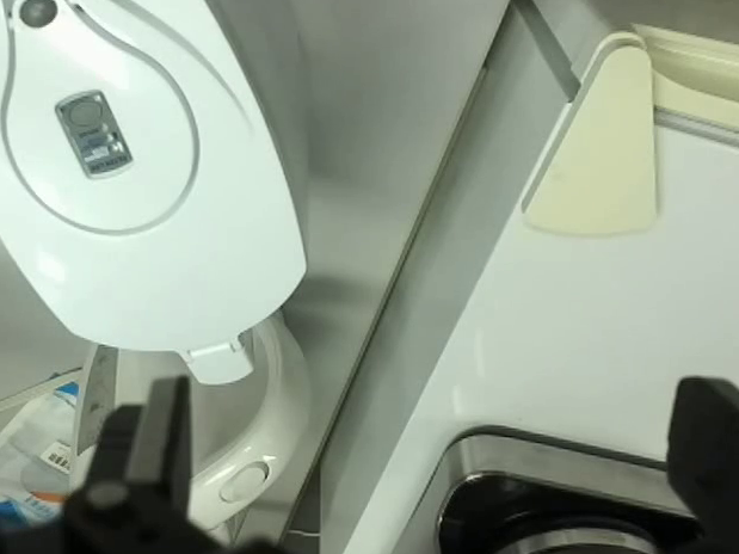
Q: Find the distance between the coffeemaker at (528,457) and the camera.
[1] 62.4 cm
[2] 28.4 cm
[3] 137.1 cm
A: [1] 62.4 cm
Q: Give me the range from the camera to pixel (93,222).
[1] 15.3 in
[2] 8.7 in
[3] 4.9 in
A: [1] 15.3 in
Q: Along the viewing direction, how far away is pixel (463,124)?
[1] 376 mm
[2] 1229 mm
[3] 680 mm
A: [3] 680 mm
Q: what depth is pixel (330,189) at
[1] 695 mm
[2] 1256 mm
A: [1] 695 mm
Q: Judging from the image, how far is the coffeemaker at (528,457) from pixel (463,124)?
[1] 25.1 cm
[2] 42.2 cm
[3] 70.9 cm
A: [1] 25.1 cm
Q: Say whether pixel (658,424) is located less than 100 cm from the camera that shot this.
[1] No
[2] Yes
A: [2] Yes
